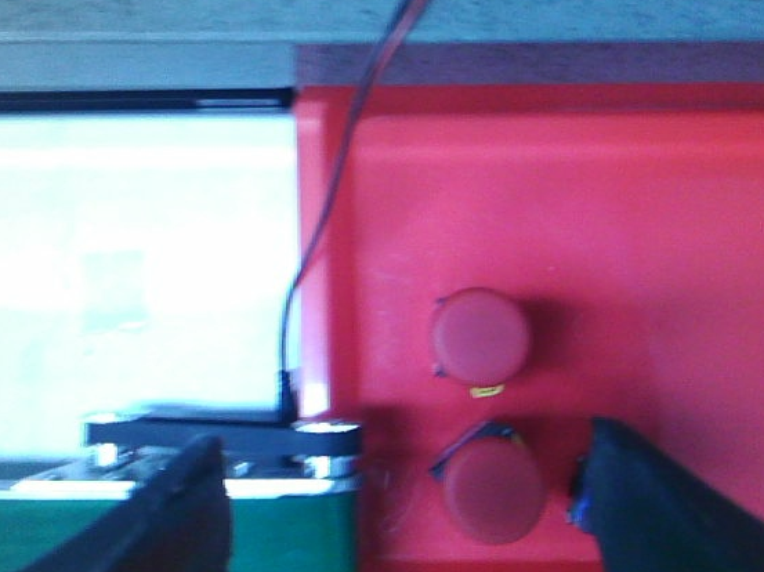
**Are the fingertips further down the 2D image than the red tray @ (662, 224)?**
yes

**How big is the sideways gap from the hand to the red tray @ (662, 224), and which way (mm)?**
right: 120 mm

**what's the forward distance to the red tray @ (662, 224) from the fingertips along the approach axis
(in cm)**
22 cm

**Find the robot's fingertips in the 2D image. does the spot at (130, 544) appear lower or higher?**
lower

